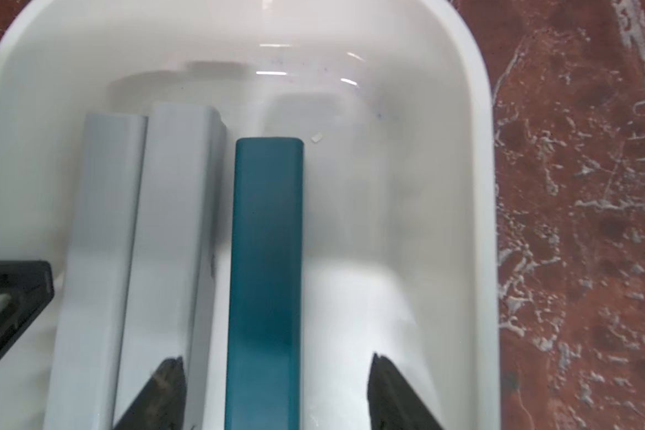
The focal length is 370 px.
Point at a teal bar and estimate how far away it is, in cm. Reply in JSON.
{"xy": [262, 406], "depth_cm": 13.0}
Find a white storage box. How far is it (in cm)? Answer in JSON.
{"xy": [328, 52], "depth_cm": 17.8}
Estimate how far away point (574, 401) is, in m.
0.149
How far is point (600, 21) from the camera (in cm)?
17.2
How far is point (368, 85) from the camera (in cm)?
17.6
